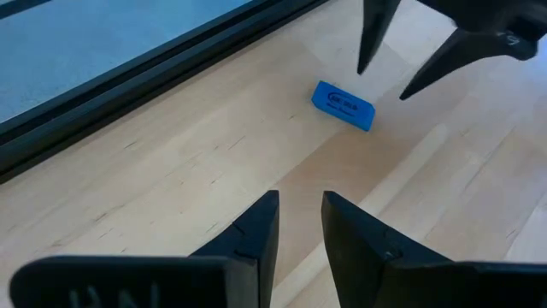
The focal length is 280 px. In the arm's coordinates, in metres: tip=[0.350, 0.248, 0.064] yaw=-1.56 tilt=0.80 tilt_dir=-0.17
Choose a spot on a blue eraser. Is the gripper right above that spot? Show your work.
Blue eraser: at (343, 104)
Spot straight below the gripper: (273, 233)
Offset right in the image ≈ 0.051 m
Offset up in the image ≈ 0.093 m
Image right, in the arm's axes = (cos(yaw), sin(yaw)) = (cos(-1.56), sin(-1.56)) = (0.011, -1.000)
Image up, in the arm's axes = (-sin(yaw), cos(yaw)) = (1.000, 0.011)
Move = offset right · image right + offset up · image up = 0.051 · (0.011, -1.000) + 0.093 · (1.000, 0.011) = (0.094, -0.050) m
New position = tip + move = (0.350, 0.248) + (0.094, -0.050) = (0.444, 0.198) m
Length of the move = √(0.094² + (-0.050)²) = 0.106 m
Lined up (within 0.02 m)? 0.106 ≥ 0.02, so no
